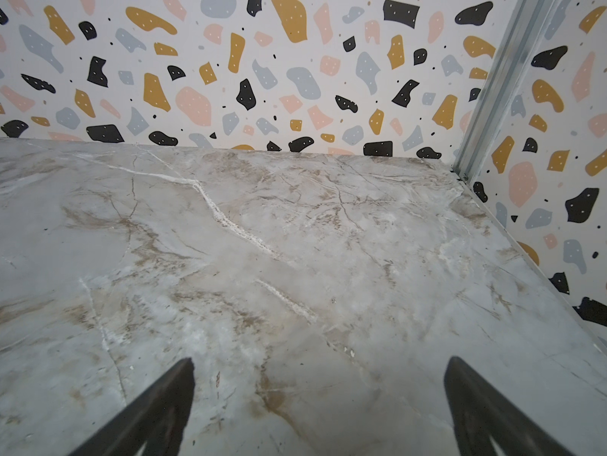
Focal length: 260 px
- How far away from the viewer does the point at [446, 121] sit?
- About 43.7 cm.
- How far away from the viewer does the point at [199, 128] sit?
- About 46.7 cm.
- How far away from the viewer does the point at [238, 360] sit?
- About 19.2 cm.
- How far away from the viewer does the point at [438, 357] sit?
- About 19.3 cm.
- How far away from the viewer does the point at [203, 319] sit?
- About 21.6 cm.
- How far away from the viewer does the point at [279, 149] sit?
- About 48.3 cm.
